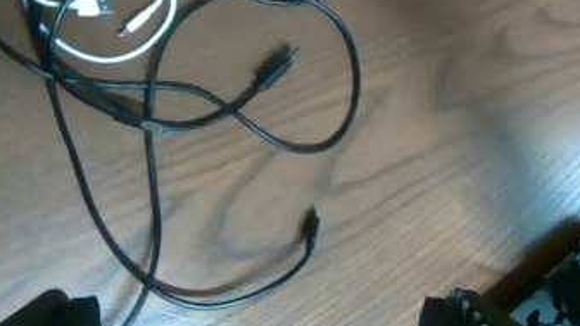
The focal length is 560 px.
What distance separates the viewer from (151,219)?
0.377m

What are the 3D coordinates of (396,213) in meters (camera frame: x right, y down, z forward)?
(0.085, 0.039, 0.461)

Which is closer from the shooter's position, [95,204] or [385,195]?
[95,204]

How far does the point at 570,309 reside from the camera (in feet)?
1.566

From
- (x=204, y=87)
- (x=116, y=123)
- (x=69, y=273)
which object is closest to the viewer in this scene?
(x=69, y=273)

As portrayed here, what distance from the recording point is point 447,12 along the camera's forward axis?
1.684 feet

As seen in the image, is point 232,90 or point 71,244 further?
point 232,90

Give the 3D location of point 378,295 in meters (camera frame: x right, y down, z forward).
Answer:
(0.068, 0.102, 0.444)

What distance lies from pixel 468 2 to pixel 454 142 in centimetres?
13.8

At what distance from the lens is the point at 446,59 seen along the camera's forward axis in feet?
1.656

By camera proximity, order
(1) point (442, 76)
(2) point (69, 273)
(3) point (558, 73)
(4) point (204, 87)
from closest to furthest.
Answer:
(2) point (69, 273)
(4) point (204, 87)
(1) point (442, 76)
(3) point (558, 73)

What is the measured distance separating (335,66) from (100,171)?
0.203 metres

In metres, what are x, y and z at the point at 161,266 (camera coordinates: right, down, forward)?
(-0.086, 0.069, 0.377)

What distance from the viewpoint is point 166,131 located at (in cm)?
38.7

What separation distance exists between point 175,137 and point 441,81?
24.5 cm

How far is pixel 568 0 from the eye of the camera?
58.6 cm

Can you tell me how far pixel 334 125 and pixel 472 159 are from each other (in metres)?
0.139

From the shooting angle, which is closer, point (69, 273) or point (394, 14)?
point (69, 273)

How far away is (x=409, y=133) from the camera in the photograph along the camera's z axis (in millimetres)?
477

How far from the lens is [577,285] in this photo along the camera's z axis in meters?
0.473

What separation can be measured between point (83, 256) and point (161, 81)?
0.128 m

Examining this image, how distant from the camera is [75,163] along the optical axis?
359 mm

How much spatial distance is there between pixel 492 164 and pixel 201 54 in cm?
27.9
